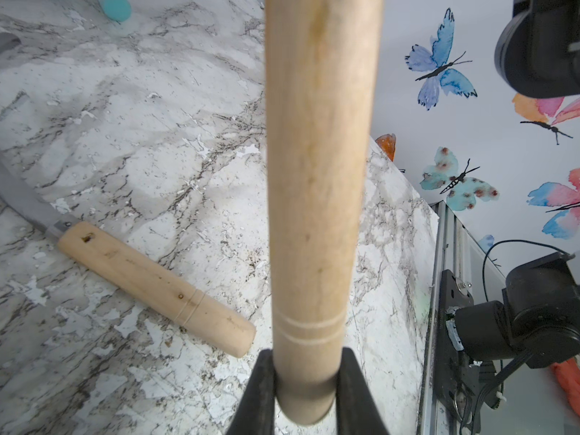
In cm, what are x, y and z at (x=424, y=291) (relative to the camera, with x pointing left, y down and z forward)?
(-19.9, 10.2, 35.2)

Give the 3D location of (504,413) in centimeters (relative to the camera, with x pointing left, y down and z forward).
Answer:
(-29.6, 25.4, 32.3)

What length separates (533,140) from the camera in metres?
0.423

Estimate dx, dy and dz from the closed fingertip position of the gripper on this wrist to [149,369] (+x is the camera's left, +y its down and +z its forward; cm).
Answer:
(8.7, 3.4, 5.4)

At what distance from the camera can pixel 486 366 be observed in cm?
30.2

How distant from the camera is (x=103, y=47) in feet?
0.763

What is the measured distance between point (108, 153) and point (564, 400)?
0.784m

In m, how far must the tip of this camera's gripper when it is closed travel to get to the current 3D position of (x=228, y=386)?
0.101

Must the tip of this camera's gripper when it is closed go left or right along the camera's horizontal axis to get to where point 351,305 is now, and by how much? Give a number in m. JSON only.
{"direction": "right", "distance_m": 0.064}

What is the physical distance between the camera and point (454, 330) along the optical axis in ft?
1.016

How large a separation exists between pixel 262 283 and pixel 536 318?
28.0cm

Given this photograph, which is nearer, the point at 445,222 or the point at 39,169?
the point at 39,169

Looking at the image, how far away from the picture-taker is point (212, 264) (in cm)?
19.8

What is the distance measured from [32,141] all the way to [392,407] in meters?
0.354

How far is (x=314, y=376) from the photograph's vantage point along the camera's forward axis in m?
0.070

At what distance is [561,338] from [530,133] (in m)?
0.362

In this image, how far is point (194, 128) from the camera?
250mm

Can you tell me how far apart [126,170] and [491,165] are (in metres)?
0.594

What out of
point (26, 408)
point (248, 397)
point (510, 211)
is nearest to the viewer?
point (248, 397)

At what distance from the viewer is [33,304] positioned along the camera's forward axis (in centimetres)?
13.4

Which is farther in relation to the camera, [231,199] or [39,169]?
[231,199]

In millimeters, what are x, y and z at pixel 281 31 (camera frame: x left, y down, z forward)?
(1, -28, 40)

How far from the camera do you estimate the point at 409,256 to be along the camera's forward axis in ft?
1.217

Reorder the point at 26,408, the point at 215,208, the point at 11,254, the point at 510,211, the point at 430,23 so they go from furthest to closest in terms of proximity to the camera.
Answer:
the point at 510,211, the point at 430,23, the point at 215,208, the point at 11,254, the point at 26,408

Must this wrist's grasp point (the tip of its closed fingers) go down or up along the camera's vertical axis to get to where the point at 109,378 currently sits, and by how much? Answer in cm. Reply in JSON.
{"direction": "down", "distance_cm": 3.2}

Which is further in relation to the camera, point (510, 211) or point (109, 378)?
point (510, 211)

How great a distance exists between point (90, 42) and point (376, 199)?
1.245 feet
